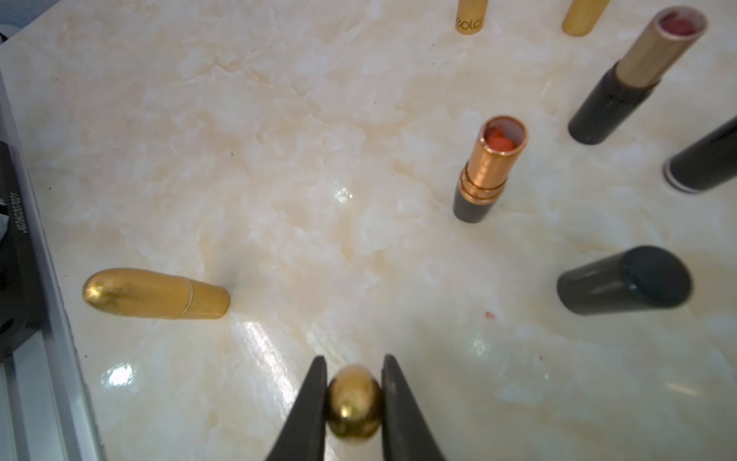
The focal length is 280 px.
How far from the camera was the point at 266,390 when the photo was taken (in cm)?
15.1

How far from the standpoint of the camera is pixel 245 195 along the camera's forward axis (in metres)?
0.19

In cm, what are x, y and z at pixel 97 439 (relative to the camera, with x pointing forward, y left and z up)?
(15.6, 15.3, -10.9)

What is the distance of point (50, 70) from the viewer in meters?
0.27

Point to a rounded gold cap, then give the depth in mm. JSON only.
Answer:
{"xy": [353, 403], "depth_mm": 82}

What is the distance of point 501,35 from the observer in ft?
0.64

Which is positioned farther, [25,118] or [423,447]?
[25,118]

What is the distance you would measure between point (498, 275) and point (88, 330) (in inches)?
9.96

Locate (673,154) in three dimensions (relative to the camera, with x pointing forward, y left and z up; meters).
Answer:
(0.155, -0.159, 0.037)

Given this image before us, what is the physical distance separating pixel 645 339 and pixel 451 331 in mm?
82

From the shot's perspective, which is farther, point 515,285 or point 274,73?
point 274,73

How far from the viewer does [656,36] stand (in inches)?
4.35

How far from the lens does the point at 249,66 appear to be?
224 millimetres

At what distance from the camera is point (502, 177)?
0.12 meters

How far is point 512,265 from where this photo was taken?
151 mm

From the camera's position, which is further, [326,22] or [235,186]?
[326,22]

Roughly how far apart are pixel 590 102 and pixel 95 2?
0.49 meters

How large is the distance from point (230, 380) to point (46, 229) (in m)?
0.20
